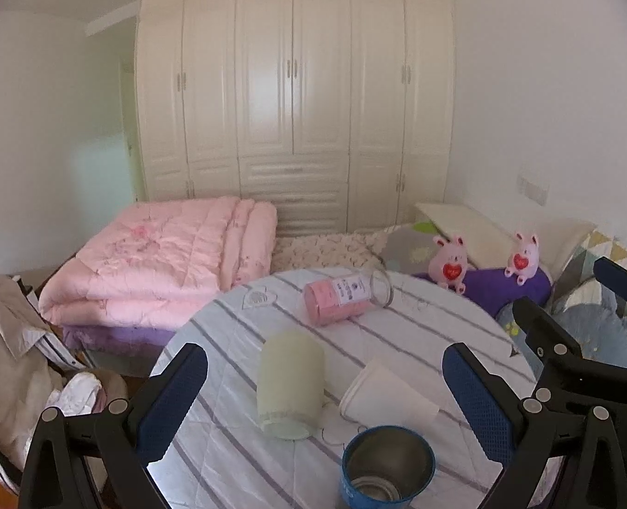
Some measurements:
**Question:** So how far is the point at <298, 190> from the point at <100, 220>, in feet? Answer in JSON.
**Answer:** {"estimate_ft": 7.2}

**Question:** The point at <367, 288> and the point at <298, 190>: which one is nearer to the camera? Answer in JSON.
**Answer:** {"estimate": "point at <367, 288>"}

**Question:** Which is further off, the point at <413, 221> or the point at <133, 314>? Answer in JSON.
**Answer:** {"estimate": "point at <413, 221>"}

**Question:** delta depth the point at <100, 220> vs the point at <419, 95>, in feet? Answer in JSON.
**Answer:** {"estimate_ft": 2.2}

